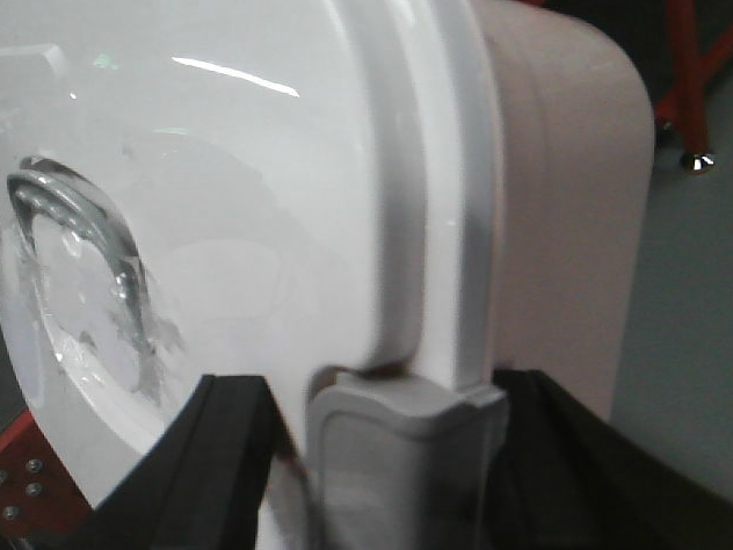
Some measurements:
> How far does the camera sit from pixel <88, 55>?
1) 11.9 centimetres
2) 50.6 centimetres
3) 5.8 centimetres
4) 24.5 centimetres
1
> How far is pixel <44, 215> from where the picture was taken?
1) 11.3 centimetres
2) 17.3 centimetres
2
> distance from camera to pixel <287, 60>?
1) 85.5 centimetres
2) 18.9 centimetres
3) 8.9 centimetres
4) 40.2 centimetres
3
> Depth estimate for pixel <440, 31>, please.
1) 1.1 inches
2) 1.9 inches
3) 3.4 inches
3
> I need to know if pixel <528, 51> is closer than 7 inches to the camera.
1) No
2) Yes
2
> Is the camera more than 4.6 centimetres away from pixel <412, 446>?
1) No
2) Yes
2
